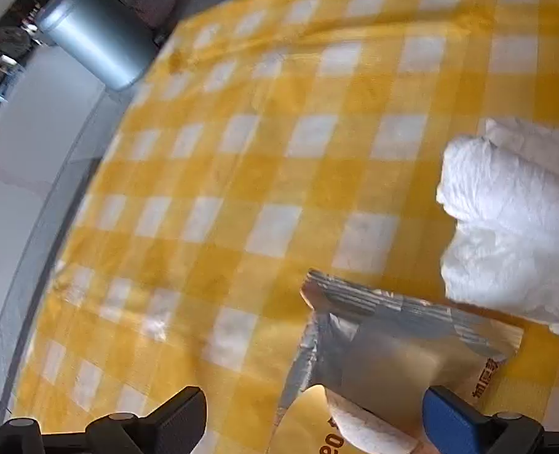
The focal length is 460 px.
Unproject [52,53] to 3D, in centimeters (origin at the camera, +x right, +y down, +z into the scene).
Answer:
(-76.3, -60.2, 133.9)

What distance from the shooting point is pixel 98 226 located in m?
0.339

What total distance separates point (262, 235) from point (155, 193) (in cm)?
11.0

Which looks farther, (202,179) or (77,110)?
(77,110)

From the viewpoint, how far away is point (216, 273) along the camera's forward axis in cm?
24.6

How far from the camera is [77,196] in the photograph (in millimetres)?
1245

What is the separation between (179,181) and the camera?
0.305 m

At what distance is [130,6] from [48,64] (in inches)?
13.37

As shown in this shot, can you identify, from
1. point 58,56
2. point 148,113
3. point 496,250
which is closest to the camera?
point 496,250

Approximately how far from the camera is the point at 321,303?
17.0 centimetres

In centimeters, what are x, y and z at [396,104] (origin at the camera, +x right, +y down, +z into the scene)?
(6.1, -6.7, 23.7)

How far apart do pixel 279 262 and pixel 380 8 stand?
0.189 meters

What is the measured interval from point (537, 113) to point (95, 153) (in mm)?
1310

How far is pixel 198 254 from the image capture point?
0.259 m

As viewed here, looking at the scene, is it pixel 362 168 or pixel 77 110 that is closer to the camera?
pixel 362 168

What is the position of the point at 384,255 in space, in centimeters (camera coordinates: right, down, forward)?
(4.6, 1.2, 20.0)

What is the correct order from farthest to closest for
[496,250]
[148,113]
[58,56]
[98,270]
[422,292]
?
1. [58,56]
2. [148,113]
3. [98,270]
4. [422,292]
5. [496,250]

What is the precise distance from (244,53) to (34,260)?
3.835 feet

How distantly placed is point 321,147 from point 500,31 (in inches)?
4.89

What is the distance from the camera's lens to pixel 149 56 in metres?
1.391

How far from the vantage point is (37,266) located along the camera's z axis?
1.210 metres

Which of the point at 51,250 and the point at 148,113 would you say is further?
the point at 51,250

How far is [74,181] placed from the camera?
4.272 feet
